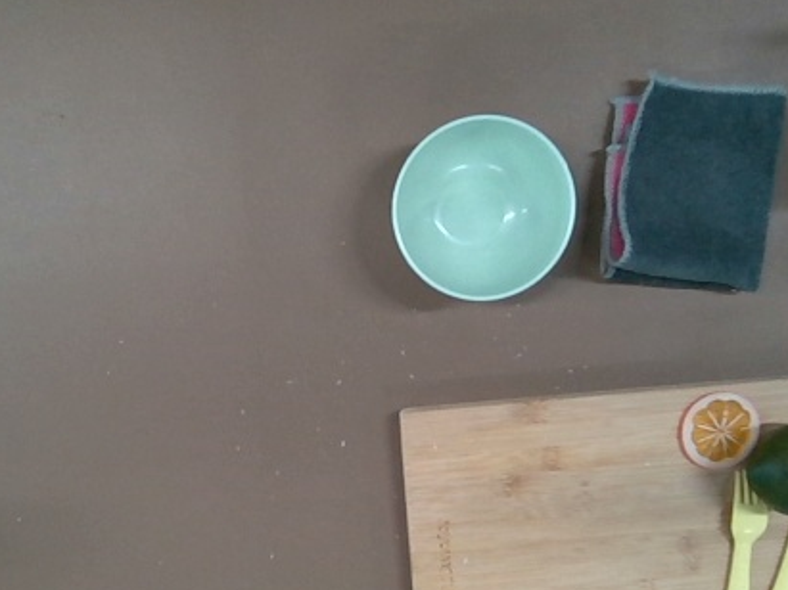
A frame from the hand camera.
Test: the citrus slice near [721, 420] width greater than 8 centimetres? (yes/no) no
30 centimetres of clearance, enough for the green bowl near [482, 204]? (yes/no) yes
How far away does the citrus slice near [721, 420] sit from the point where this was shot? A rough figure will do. 54 centimetres
